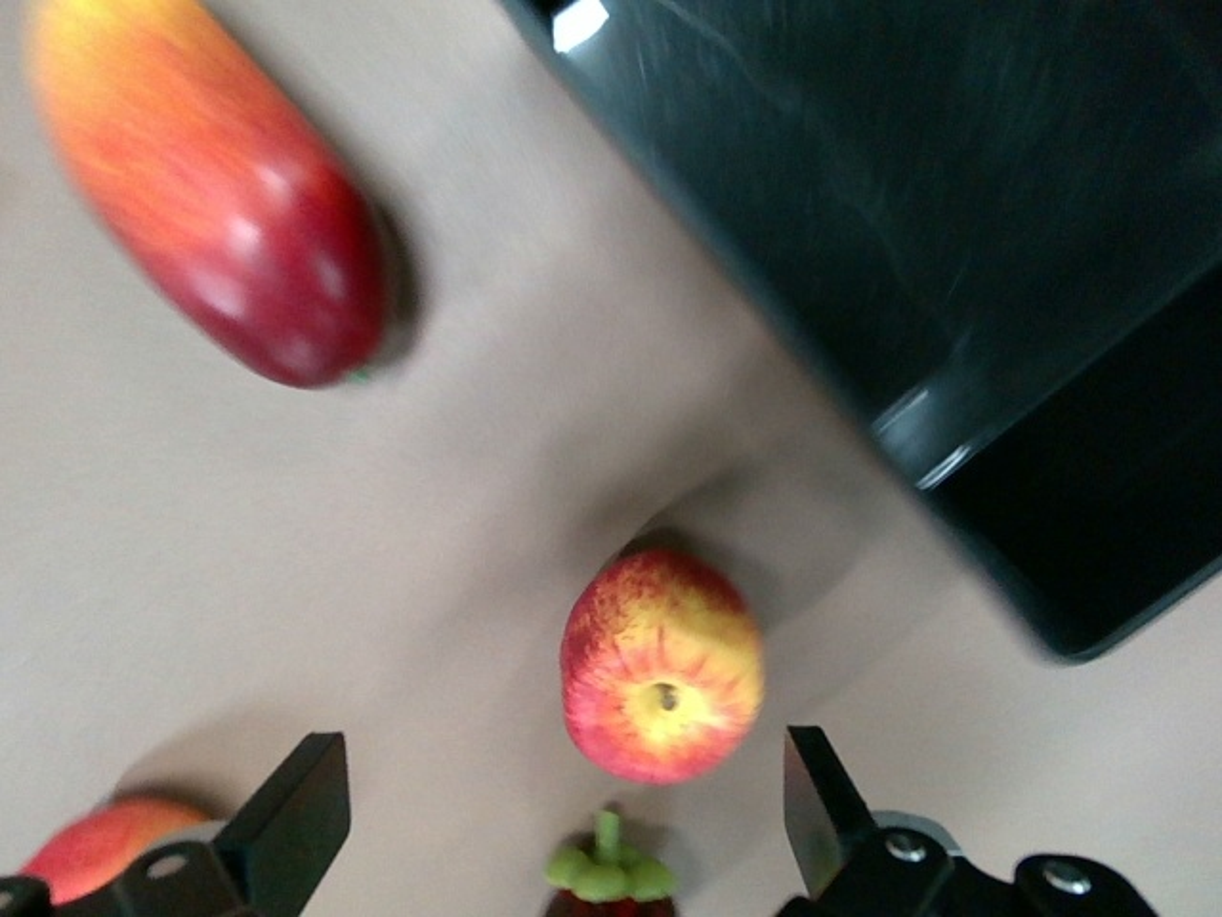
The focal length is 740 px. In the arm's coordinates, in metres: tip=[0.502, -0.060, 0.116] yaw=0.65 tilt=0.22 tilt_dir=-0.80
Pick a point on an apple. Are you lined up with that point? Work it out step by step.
Apple: pixel (659, 648)
Going straight down, the gripper lands at: (579, 534)
Gap right in the picture ≈ 0.026 m
Gap up in the picture ≈ -0.014 m
Picture right, in the arm's axes = (cos(yaw), sin(yaw)) = (cos(0.65), sin(0.65)) = (0.796, 0.605)
Picture up, in the arm's axes = (-sin(yaw), cos(yaw)) = (-0.605, 0.796)
Move = gap right * picture right + gap up * picture up = 0.026 * (0.796, 0.605) + (-0.014) * (-0.605, 0.796) = (0.029, 0.005) m
Target = tip + move = (0.502, -0.060) + (0.029, 0.005) = (0.531, -0.055) m
Length of the move = sqrt(0.029^2 + 0.005^2) = 0.029 m
Lined up (within 0.02 m)? 0.029 >= 0.02, so no
